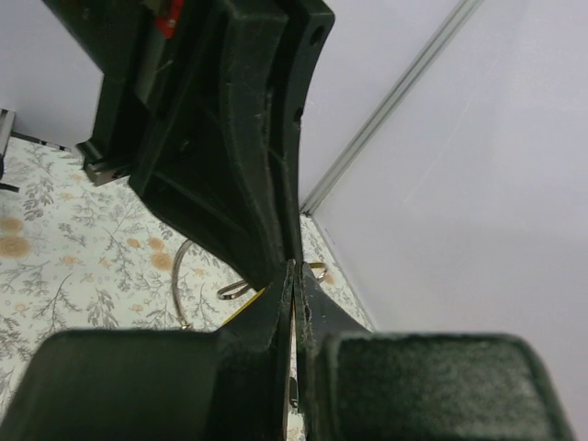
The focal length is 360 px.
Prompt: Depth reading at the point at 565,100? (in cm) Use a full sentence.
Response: From the look of it, the point at 565,100 is 63.0 cm from the camera.

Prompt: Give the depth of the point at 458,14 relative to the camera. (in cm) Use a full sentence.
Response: Measured from the camera, the point at 458,14 is 80.4 cm away.

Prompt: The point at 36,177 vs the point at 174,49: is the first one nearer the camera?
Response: no

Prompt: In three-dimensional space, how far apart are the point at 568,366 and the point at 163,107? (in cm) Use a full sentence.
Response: A straight line from the point at 568,366 to the point at 163,107 would be 70.0 cm long.

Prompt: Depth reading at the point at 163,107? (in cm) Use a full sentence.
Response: The distance from the camera to the point at 163,107 is 12.3 cm.

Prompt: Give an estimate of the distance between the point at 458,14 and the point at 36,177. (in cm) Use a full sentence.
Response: distance from the point at 458,14 to the point at 36,177 is roughly 91.1 cm

